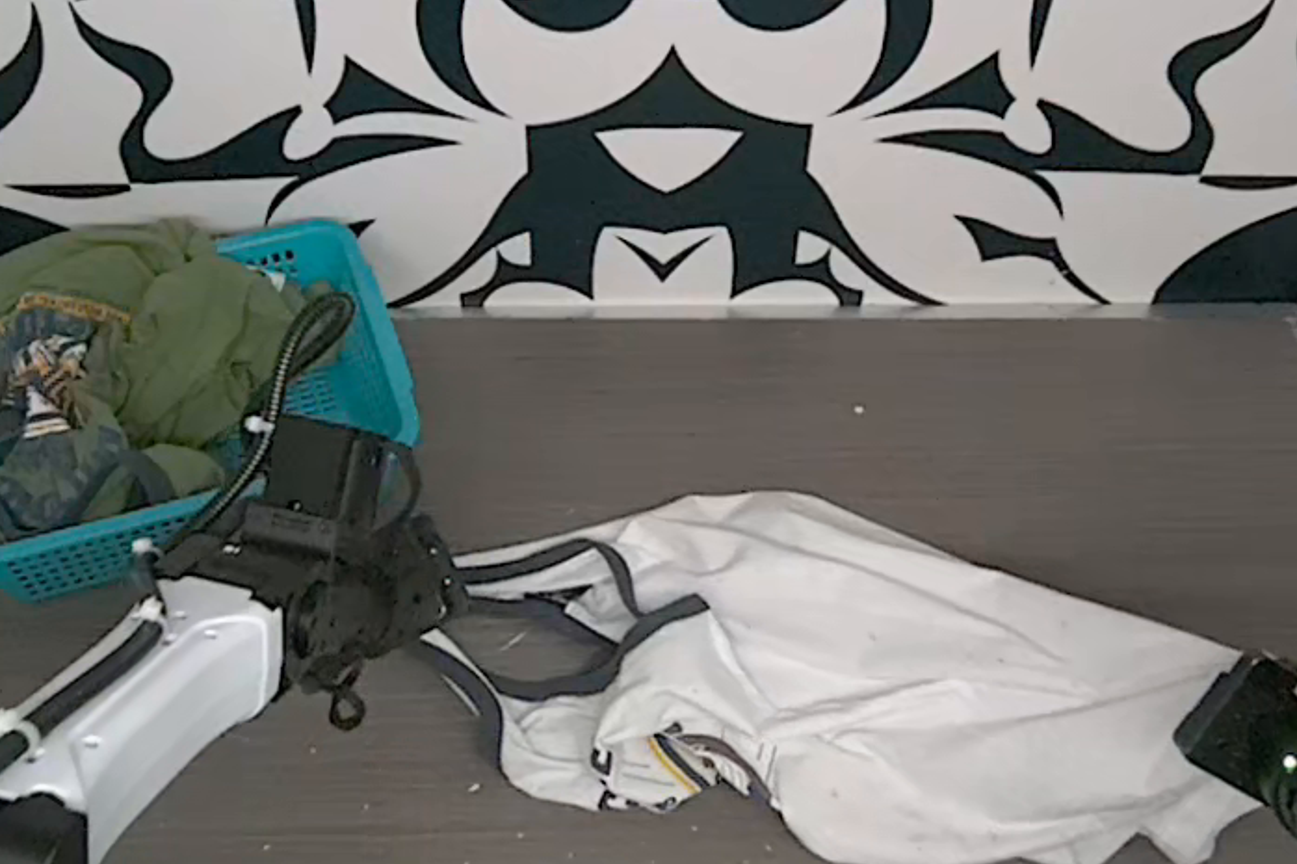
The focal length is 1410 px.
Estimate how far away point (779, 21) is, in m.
1.070
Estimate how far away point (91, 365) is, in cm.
108.8
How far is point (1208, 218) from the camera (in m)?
1.202
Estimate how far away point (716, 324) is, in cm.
127.0
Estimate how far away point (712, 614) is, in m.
0.966
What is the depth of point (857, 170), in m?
1.175
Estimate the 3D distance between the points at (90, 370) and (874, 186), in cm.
65.2
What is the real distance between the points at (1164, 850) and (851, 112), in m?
0.596
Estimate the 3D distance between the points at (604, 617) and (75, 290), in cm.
49.7
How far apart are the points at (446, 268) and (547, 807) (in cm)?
51.3
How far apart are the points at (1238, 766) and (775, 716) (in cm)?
31.8
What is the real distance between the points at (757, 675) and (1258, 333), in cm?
62.2
